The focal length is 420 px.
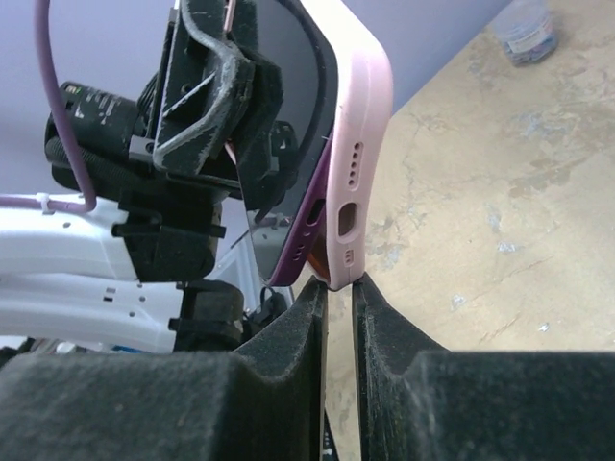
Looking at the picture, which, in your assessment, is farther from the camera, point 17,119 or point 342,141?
point 17,119

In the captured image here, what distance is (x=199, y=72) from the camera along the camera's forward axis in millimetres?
195

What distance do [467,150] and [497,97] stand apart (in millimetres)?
78

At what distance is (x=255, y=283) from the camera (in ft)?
2.14

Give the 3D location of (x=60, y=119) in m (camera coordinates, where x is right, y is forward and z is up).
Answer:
(-0.142, 0.254, 0.064)

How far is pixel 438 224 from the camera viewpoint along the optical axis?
452mm

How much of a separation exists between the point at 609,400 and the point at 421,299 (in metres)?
0.40

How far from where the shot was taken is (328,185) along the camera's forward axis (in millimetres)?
107

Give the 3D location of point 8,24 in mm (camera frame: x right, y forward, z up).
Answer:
(-346, 519, 239)

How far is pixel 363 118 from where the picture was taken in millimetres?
100

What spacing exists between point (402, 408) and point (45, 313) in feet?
1.38

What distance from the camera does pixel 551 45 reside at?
45.5cm

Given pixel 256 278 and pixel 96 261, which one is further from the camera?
pixel 256 278

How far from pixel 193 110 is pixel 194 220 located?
0.14 m

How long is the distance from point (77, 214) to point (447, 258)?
0.33m

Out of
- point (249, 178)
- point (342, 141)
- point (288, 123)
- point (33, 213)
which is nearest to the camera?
point (342, 141)

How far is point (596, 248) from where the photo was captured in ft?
1.03

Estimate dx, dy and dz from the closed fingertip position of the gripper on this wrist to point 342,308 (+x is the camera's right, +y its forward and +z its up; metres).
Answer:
(0.030, 0.346, -0.076)

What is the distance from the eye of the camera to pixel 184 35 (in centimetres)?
19.9

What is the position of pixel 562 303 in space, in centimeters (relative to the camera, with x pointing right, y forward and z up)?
(20.4, 31.4, -5.9)

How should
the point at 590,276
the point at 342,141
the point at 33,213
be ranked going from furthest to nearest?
the point at 33,213 > the point at 590,276 > the point at 342,141

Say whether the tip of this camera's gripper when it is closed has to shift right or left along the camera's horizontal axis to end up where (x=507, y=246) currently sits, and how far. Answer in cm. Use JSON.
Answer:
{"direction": "right", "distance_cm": 17.6}

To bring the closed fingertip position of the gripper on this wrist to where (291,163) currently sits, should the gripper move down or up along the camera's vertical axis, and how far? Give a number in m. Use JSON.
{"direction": "up", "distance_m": 0.038}

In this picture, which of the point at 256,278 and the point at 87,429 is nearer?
the point at 87,429

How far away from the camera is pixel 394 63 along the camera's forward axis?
24.35 inches

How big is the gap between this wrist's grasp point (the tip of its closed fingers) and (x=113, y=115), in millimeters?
196

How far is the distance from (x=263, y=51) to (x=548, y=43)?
0.44 meters
